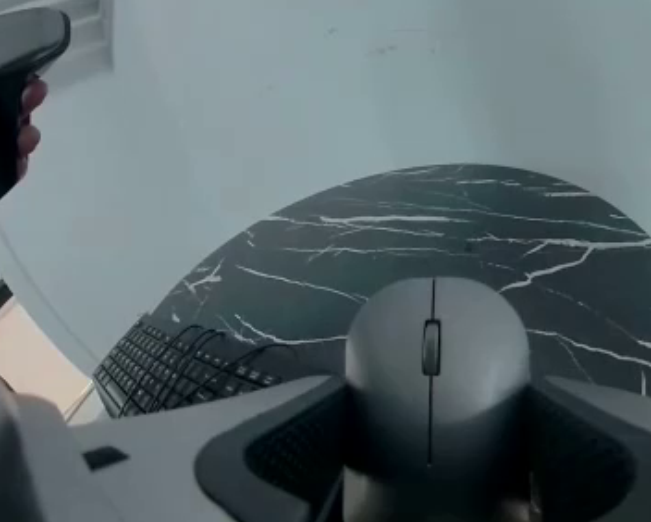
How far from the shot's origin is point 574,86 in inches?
12.11

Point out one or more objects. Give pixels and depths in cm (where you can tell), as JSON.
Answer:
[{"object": "keyboard", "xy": [178, 360]}, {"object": "mouse", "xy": [433, 376], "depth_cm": 8.0}]

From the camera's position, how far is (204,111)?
3.381 feet

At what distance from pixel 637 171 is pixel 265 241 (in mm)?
785

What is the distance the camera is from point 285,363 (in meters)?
0.267

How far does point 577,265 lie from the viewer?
216 mm

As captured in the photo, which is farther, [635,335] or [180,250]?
[180,250]

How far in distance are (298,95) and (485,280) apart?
709 mm

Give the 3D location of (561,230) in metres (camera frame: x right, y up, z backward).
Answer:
(0.293, 0.037, -0.266)

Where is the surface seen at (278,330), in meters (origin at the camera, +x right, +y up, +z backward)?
(-0.059, -0.084, -0.354)

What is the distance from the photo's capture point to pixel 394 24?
1.509ft

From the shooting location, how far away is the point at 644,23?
0.157 m

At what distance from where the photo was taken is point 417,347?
0.087 m

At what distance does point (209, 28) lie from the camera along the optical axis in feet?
2.509

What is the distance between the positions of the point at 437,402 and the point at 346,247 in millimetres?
378

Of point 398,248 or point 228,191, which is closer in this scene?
point 398,248

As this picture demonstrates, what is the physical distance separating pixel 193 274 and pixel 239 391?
429mm

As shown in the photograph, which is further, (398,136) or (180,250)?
(180,250)
